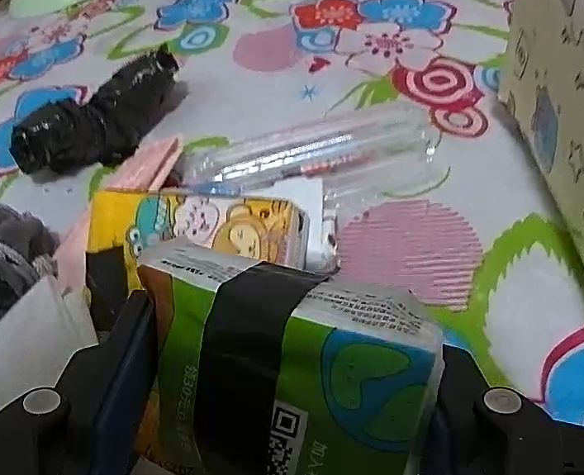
Is the camera more than 1.8 inches away from the point at x=420, y=427?
A. Yes B. No
A
Of the two, the point at x=360, y=410 and the point at x=547, y=11, which one is farther back?
A. the point at x=360, y=410 B. the point at x=547, y=11
B
From this vantage point, how far off is the point at x=235, y=311? Roughly is fine.
4 inches.
How far away does the point at x=531, y=174 sit from the point where this was shot?
A. 8 inches B. 4 inches
A
